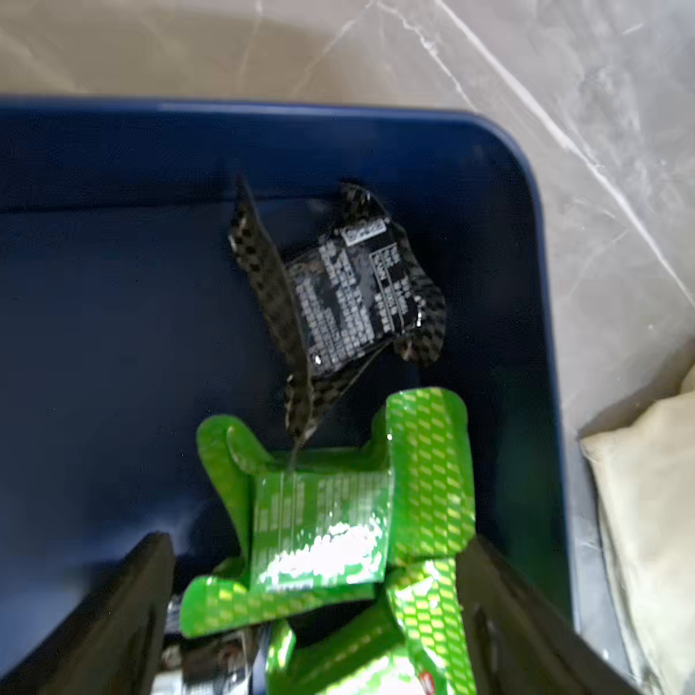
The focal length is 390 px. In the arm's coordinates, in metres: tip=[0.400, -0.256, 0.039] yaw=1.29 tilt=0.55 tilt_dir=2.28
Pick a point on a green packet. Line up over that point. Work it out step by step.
Green packet: pixel (399, 650)
Where the gripper would land: (297, 538)
Gap right in the image ~ 0.028 m
Gap up in the image ~ -0.032 m
Image right, in the arm's axes = (cos(yaw), sin(yaw)) = (cos(1.29), sin(1.29)) = (0.277, 0.961)
Image up, in the arm's axes = (-sin(yaw), cos(yaw)) = (-0.961, 0.277)
Move = gap right * image right + gap up * image up = 0.028 * (0.277, 0.961) + (-0.032) * (-0.961, 0.277) = (0.039, 0.018) m
New position = tip + move = (0.400, -0.256) + (0.039, 0.018) = (0.439, -0.238) m
Distance to move = sqrt(0.039**2 + 0.018**2) = 0.043 m
Lined up already (within 0.02 m)? 0.043 >= 0.02, so no
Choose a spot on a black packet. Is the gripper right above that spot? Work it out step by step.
Black packet: pixel (353, 297)
Where the gripper would land: (297, 538)
Gap right in the image ~ 0.016 m
Gap up in the image ~ 0.060 m
Image right, in the arm's axes = (cos(yaw), sin(yaw)) = (cos(1.29), sin(1.29)) = (0.277, 0.961)
Image up, in the arm's axes = (-sin(yaw), cos(yaw)) = (-0.961, 0.277)
Move = gap right * image right + gap up * image up = 0.016 * (0.277, 0.961) + 0.060 * (-0.961, 0.277) = (-0.053, 0.032) m
New position = tip + move = (0.400, -0.256) + (-0.053, 0.032) = (0.347, -0.224) m
Distance to move = sqrt((-0.053)**2 + 0.032**2) = 0.062 m
Lined up (within 0.02 m)? 0.062 >= 0.02, so no
